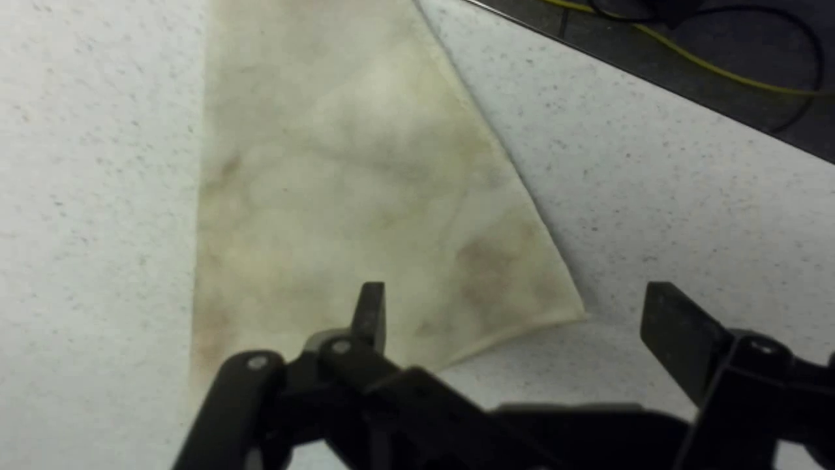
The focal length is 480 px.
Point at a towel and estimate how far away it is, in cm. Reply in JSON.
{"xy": [339, 183], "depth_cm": 23.1}
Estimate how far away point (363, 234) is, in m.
0.241
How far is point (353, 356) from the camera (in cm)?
11.2
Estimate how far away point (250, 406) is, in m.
0.094
